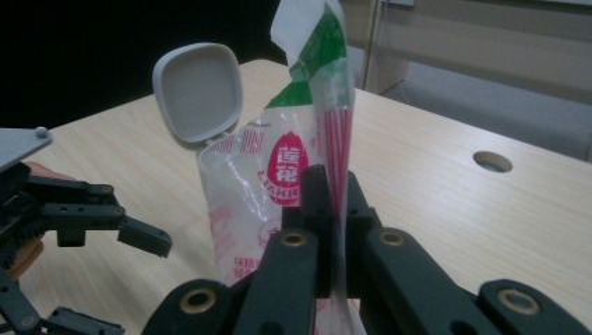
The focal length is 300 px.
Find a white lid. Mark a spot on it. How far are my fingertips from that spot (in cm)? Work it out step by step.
Where the fingertips would meet: pixel (319, 185), depth ≈ 11.2 cm
White lid: pixel (196, 74), depth ≈ 23.6 cm
Ahead = object depth − fingertip depth = 23.6 − 11.2 = 12.4 cm
Right of the fingertips ≈ -8.6 cm
Down from the fingertips ≈ -7.9 cm
Straight-line distance = √(ahead² + right² + down²) = √(12.4² + (-8.6)² + (-7.9)²) = 17.0 cm
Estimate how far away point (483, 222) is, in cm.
32.8
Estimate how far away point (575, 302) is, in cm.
25.9
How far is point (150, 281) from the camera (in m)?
0.272
